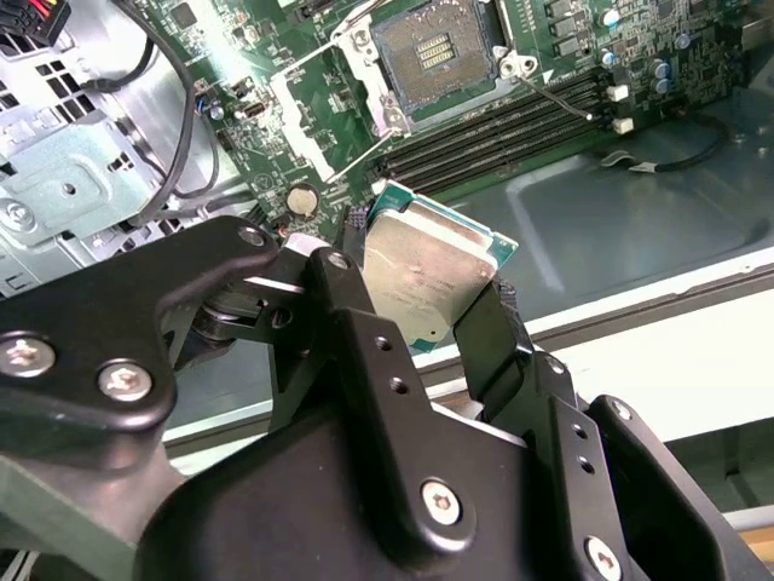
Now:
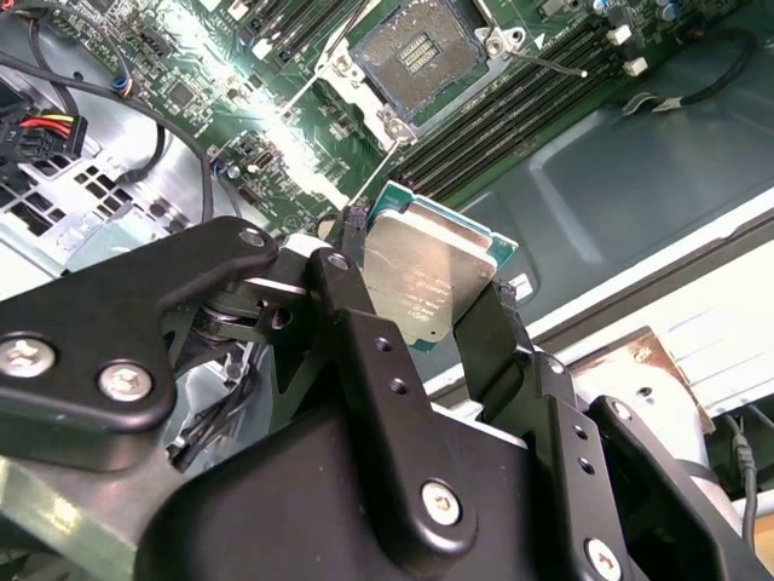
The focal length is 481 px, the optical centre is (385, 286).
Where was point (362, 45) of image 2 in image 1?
[384, 26]
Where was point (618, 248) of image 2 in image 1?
[580, 283]
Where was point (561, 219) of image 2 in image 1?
[530, 245]
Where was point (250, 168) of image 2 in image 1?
[237, 115]
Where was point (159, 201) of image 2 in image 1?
[123, 120]
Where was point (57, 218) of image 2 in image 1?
[8, 105]
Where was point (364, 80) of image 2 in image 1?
[377, 61]
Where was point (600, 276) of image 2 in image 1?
[560, 304]
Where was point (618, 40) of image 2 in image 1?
[616, 97]
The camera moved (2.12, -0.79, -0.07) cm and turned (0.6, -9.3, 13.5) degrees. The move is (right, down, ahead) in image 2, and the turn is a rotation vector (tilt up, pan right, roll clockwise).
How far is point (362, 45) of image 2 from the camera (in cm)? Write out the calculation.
Match in image 1: (384, 26)
Lens distortion: small
Without the rotation = (384, 26) rotated by (-0.6, 9.3, -13.5) degrees = (401, 30)
Shift in x = 401 − 362 = 39 px
Pixels from centre = 401 − 385 = 16 px
Depth = (focal length × move right − pixels from centre × move ahead) ÷ shift = (481 × 2.12 − 16 × (-0.07)) ÷ 39 = (1019.72 − (-1.12)) ÷ 39 = 1020.84 ÷ 39 = 26.2 cm
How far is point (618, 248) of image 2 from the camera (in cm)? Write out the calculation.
Match in image 1: (580, 283)
Lens distortion: small
Without the rotation = (580, 283) rotated by (-0.6, 9.3, -13.5) degrees = (671, 229)
Shift in x = 671 − 618 = 53 px
Pixels from centre = 671 − 385 = 286 px
Depth = (focal length × move right − pixels from centre × move ahead) ÷ shift = (481 × 2.12 − 286 × (-0.07)) ÷ 53 = (1019.72 − (-20.02)) ÷ 53 = 1039.74 ÷ 53 = 19.6 cm
